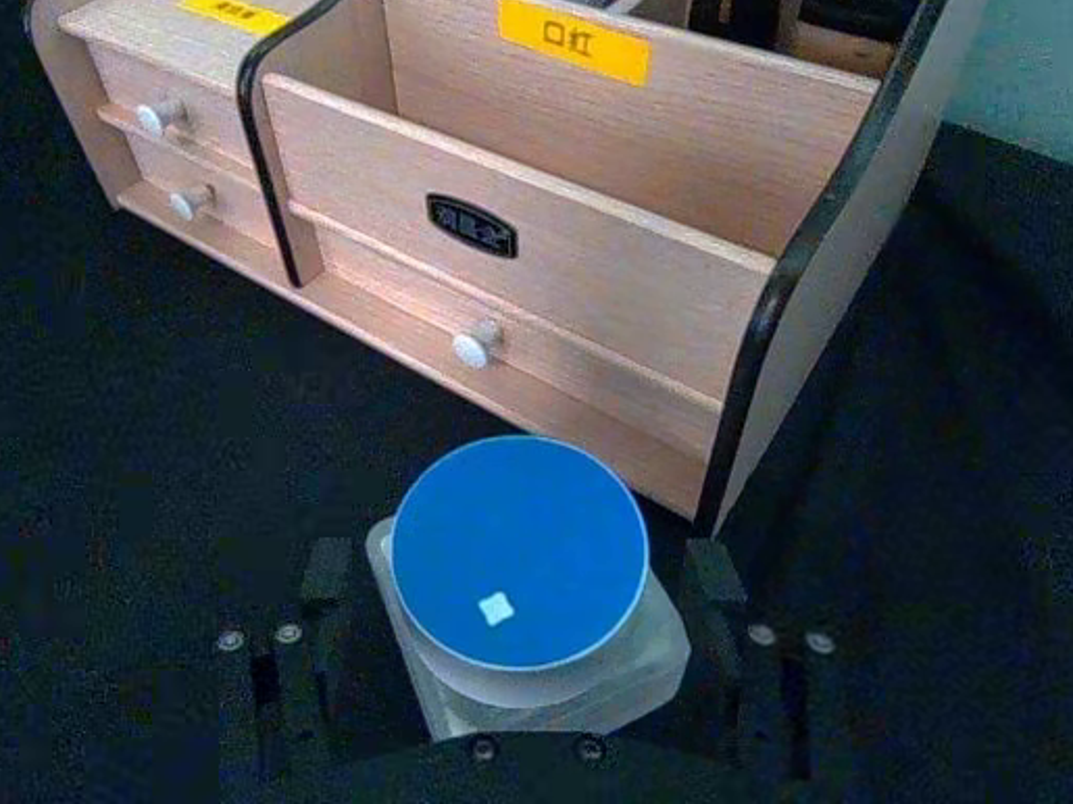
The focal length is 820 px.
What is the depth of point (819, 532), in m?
0.23
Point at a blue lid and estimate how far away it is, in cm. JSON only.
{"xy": [519, 538], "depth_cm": 16.8}
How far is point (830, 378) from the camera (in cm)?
26.4
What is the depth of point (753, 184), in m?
0.23
